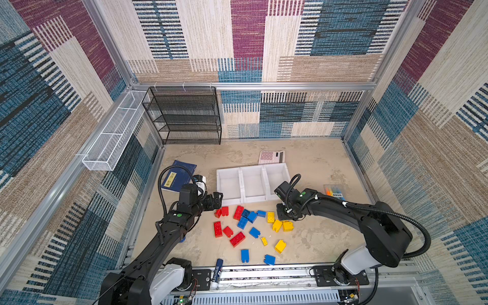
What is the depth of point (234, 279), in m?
0.76
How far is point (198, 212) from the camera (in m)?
0.71
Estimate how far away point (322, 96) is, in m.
1.05
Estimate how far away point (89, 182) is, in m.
0.70
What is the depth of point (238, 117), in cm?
114.4
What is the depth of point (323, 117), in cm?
115.9
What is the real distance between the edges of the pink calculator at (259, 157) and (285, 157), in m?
0.15
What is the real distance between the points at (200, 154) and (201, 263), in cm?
59.6
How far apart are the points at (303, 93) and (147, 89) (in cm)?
78.3
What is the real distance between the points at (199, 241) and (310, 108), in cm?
90.7
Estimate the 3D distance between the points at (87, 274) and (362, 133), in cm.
140.6
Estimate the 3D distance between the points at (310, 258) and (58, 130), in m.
1.00
